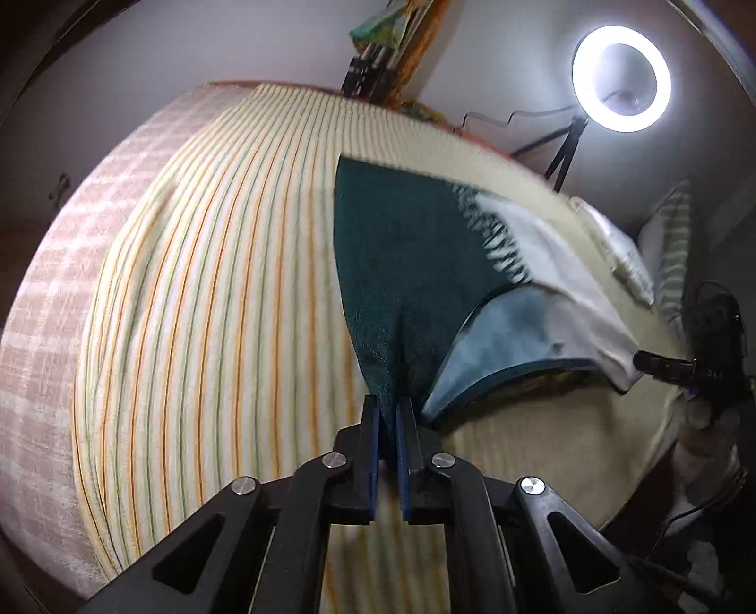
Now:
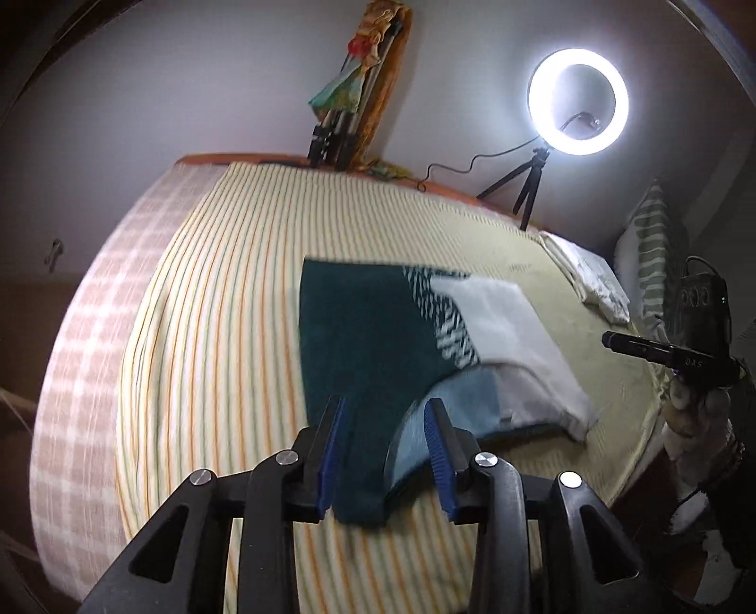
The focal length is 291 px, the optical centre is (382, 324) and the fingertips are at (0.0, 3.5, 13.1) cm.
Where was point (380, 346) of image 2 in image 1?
[426, 251]
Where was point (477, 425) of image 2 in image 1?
[528, 350]
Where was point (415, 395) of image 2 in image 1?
[467, 305]
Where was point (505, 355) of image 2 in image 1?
[556, 283]
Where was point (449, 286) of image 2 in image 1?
[495, 205]
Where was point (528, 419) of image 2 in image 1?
[576, 354]
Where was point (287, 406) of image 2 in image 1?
[305, 308]
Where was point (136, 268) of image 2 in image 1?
[143, 167]
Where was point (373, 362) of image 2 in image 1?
[417, 266]
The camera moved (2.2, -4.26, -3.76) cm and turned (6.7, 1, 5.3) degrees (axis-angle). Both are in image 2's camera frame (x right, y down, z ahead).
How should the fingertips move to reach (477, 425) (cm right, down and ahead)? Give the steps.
Same point in image 1: (528, 350)
Lens distortion: too large to triangulate
Estimated depth: about 20.7 cm
Right of the camera: about 7.4 cm
Down from the camera: about 7.8 cm
Offset = (right, down, depth) - fingertips = (7.4, 7.8, 20.7) - (0.0, 3.5, 13.1) = (7.4, 4.3, 7.6) cm
Is that point where the fingertips would close? no
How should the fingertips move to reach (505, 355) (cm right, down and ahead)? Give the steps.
Same point in image 1: (556, 283)
Lens distortion: too large to triangulate
Estimated depth: about 26.0 cm
Right of the camera: about 11.8 cm
Down from the camera: about 3.0 cm
Offset = (right, down, depth) - fingertips = (11.8, 3.0, 26.0) - (0.0, 3.5, 13.1) = (11.8, -0.5, 12.9) cm
Is that point where the fingertips would close? no
